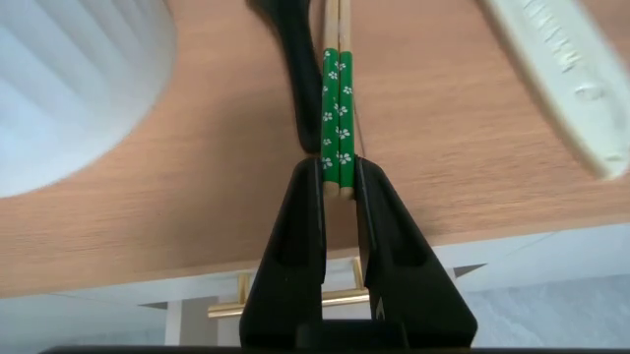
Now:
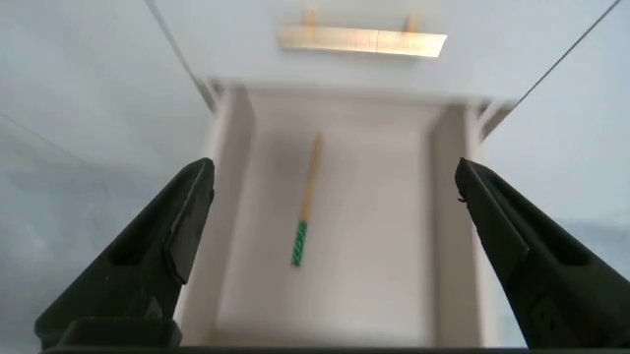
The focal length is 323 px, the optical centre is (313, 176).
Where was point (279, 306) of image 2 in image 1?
out of view
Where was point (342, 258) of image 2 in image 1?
out of view
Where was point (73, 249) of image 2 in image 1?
out of view
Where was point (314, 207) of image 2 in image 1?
out of view
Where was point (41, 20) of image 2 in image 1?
out of view
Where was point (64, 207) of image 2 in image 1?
out of view
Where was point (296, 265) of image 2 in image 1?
out of view
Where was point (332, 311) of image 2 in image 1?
out of view
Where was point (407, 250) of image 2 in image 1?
out of view
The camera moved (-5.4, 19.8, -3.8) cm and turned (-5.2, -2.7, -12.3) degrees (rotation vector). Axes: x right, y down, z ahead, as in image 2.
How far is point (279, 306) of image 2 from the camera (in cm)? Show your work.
In image 1: out of view, so can't triangulate
Estimated depth ≈ 50.5 cm
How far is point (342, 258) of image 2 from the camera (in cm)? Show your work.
In image 1: out of view, so can't triangulate
Estimated depth ≈ 52.8 cm
